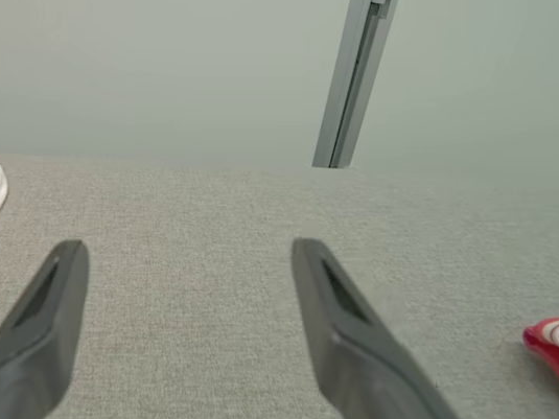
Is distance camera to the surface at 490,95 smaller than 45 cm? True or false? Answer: false
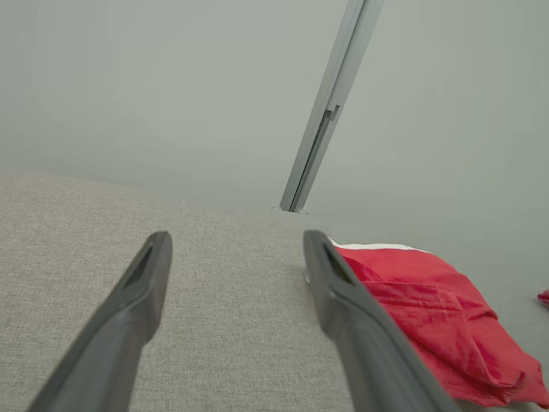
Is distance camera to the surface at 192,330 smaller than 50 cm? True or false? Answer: true
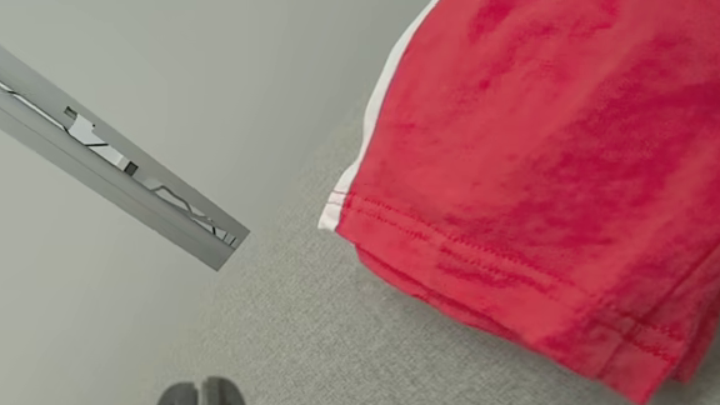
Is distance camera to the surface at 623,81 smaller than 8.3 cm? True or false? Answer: false
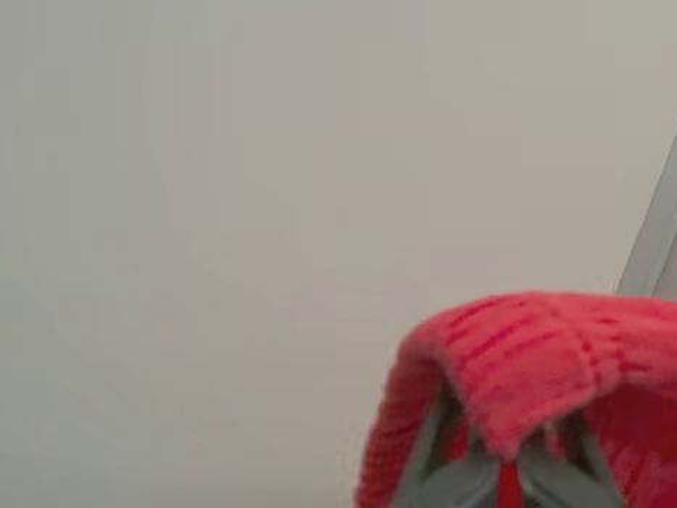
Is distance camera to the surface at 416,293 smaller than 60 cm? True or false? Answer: true
